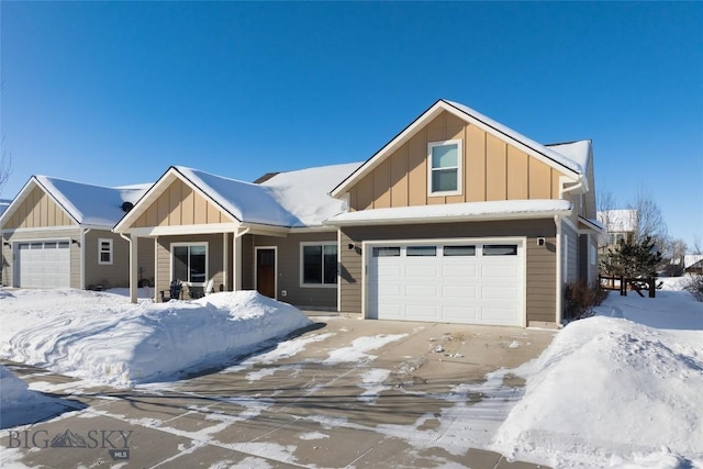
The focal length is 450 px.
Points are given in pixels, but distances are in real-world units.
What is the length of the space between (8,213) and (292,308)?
20.8m

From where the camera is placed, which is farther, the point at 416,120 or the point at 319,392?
the point at 416,120

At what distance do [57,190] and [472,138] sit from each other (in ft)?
67.8

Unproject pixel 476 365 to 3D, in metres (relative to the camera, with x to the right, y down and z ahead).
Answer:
(2.14, 2.25, 7.69)

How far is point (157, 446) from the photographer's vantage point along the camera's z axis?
4699 millimetres

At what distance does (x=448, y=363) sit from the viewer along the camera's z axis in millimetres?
7891

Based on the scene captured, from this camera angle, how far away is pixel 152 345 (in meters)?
8.10

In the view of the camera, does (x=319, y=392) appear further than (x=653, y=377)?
Yes

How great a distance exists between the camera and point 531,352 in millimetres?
8375

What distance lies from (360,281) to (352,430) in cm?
773

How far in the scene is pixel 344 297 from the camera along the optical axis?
42.6ft

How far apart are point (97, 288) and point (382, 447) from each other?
68.2 ft

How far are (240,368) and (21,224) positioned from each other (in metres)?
22.1

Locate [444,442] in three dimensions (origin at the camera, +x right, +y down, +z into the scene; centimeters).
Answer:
(97, 217, 468)

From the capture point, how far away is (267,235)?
1594 centimetres

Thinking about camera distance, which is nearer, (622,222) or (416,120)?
(416,120)

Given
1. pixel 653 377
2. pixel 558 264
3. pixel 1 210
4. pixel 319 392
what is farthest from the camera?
pixel 1 210

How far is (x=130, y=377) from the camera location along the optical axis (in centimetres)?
724

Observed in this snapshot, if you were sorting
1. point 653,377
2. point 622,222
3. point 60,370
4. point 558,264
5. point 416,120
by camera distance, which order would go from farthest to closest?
point 622,222 > point 416,120 > point 558,264 > point 60,370 > point 653,377

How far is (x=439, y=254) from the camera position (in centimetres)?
1184

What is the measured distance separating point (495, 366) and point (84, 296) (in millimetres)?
17938

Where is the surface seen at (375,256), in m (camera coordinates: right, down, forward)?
(0.67, 0.63, 12.73)

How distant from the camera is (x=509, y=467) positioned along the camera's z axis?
409 cm
